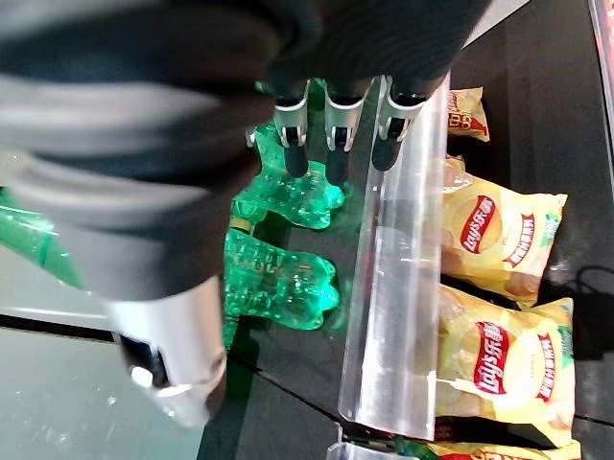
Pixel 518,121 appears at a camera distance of 0.56 m.
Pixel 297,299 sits 0.24 m from the camera.
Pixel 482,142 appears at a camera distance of 0.61 m.
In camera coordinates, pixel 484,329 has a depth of 0.39 m.
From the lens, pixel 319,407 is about 0.23 m away.
